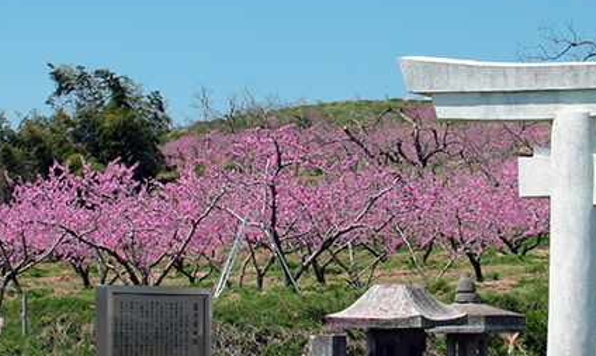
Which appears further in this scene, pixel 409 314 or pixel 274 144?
pixel 274 144

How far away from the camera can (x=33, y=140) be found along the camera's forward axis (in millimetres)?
46744

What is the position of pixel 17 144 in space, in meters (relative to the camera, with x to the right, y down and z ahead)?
(-13.11, -1.59, 49.29)

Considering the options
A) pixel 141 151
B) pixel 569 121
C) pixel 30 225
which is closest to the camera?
pixel 569 121

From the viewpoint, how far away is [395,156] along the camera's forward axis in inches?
1381

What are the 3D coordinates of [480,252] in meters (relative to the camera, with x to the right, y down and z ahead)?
(4.50, 1.84, 24.77)

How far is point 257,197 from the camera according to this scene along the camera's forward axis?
69.4 ft

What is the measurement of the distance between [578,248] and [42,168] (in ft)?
128

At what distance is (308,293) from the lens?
57.5ft

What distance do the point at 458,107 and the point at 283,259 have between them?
9.25 m

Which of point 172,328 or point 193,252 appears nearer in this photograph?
point 172,328

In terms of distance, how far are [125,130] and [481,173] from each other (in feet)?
59.4

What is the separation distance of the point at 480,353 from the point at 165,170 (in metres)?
38.3

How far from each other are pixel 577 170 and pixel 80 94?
4083 centimetres

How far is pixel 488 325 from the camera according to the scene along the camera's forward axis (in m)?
8.58

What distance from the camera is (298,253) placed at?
31374 mm

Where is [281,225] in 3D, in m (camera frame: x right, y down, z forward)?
(-0.33, 1.04, 22.28)

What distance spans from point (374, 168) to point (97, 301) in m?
23.8

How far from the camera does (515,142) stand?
37943 mm

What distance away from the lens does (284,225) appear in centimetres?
2224

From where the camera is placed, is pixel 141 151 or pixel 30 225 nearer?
pixel 30 225

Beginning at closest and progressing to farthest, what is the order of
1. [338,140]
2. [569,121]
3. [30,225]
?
[569,121] → [30,225] → [338,140]

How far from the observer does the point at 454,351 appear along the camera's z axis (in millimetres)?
8927
